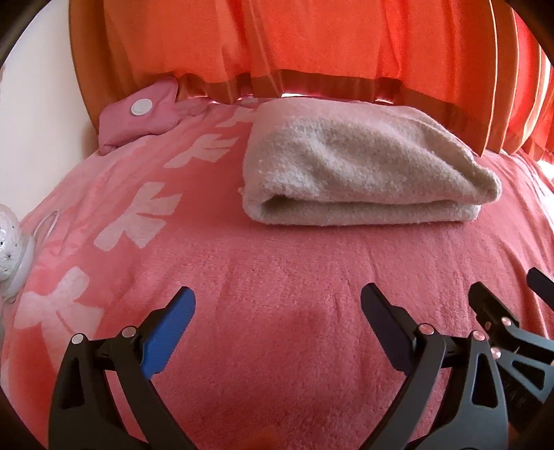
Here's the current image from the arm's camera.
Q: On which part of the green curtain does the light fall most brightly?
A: The curtain is orange-red, not green.
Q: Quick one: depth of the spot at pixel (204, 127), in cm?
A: 38.9 cm.
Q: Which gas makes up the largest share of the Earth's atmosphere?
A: Nitrogen makes up the largest share of the Earth's atmosphere, at approximately 78 percent.
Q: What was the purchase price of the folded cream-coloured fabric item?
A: The purchase price cannot be determined from the photo.
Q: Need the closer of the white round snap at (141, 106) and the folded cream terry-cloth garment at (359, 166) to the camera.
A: The folded cream terry-cloth garment.
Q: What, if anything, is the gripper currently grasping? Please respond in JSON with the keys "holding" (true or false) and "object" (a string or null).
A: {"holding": false, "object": null}
